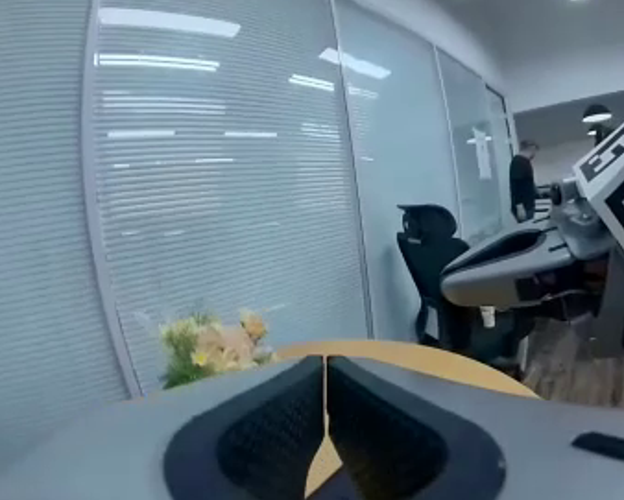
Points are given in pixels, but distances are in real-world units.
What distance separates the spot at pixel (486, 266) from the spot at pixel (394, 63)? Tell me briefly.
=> Best guess: 1.73 m.
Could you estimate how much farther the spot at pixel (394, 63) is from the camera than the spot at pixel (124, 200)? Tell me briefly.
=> 0.67 m behind.
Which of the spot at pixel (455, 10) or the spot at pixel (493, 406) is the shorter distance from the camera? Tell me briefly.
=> the spot at pixel (493, 406)
